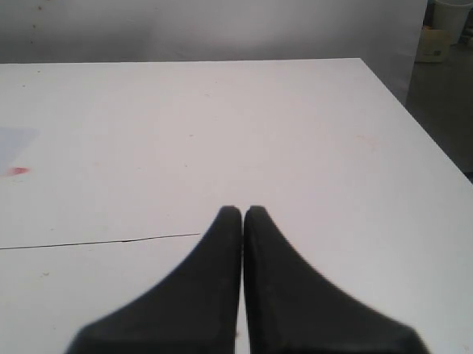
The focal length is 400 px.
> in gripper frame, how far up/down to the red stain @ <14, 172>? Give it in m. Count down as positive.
0.100
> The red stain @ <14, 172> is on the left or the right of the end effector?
left
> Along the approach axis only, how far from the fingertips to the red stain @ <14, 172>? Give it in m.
0.283
